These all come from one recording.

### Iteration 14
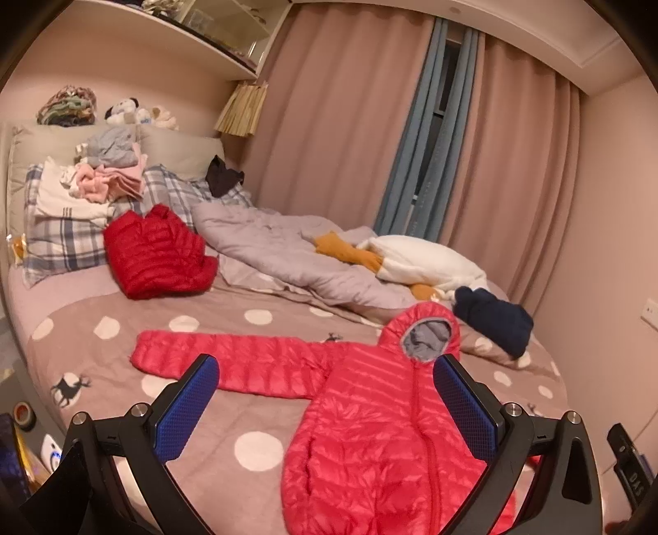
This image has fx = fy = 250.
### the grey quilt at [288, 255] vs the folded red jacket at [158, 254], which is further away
The grey quilt

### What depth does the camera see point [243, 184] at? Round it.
About 1.51 m


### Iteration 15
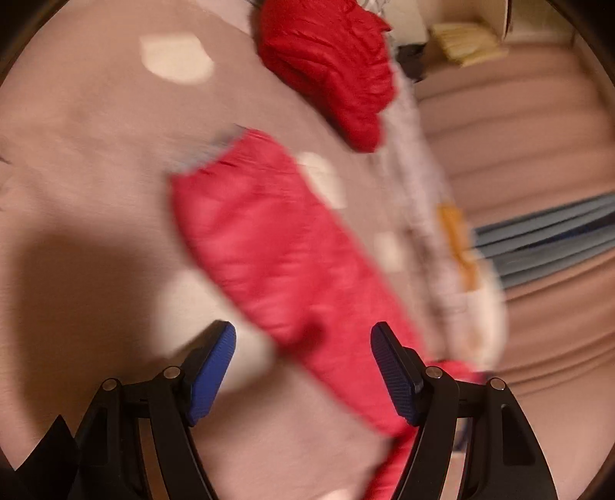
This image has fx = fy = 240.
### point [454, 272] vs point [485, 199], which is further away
Point [485, 199]


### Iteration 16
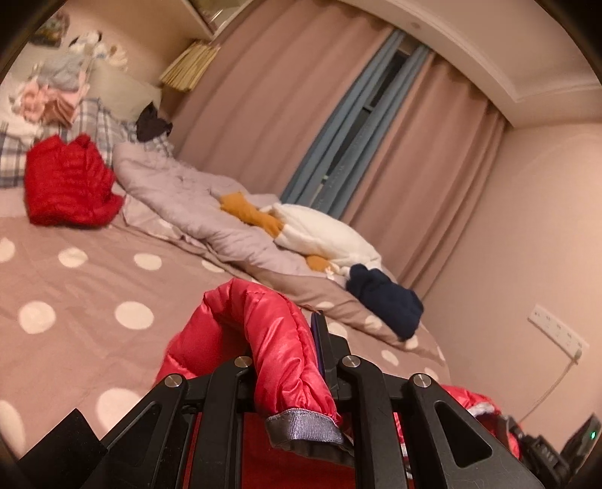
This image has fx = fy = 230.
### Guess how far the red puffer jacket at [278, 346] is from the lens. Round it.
About 0.08 m

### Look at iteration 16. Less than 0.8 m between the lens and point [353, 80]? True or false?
False

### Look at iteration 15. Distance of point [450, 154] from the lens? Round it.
About 1.05 m

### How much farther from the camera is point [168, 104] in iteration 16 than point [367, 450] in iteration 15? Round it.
1.03 m

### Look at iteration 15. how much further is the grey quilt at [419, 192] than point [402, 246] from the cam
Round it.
About 0.13 m

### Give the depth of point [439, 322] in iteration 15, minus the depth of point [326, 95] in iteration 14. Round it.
-0.80 m

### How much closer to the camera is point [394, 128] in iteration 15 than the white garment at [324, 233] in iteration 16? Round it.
0.32 m

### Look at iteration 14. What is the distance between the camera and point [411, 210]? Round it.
About 1.41 m

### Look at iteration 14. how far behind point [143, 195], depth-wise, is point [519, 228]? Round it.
About 0.52 m

